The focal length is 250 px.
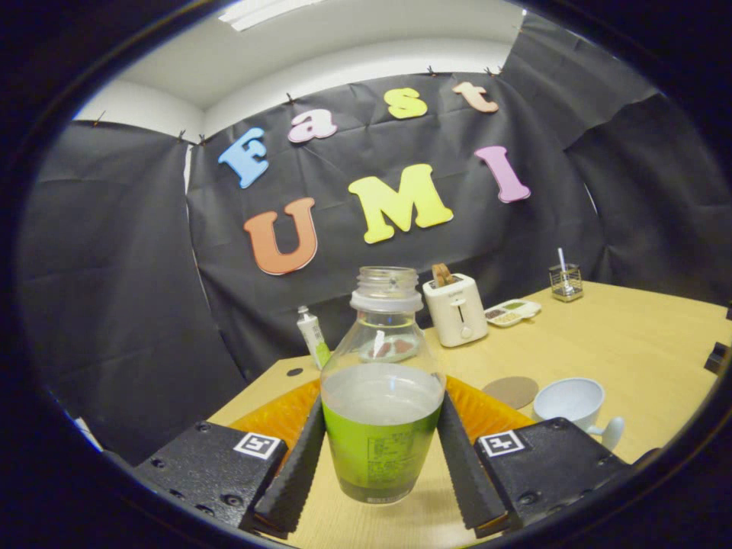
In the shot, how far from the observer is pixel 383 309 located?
0.356ft

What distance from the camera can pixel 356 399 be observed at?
0.313 feet

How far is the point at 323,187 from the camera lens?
88.0 centimetres

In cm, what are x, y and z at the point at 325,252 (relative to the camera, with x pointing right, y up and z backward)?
(-14.4, 8.7, -85.3)

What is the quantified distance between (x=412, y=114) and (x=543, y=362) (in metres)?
1.144

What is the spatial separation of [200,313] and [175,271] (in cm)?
20.5

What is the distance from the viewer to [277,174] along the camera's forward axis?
0.899m

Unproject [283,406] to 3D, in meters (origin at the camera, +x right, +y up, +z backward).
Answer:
(-0.043, -0.075, -0.101)

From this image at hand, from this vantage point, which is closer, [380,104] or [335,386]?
[335,386]

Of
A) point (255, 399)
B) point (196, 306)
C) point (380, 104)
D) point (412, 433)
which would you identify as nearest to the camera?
point (412, 433)

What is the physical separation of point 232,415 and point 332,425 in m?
0.472

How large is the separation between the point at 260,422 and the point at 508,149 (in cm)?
120.0

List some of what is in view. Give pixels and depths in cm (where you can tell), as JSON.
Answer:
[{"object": "counter", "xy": [621, 351]}, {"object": "uncapped bottle", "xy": [383, 396], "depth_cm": 9.4}]

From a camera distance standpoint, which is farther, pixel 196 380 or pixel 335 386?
pixel 196 380

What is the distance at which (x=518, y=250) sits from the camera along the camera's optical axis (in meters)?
0.792

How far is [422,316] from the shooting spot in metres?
0.812

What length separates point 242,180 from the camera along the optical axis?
90.6cm

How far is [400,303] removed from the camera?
0.109 m
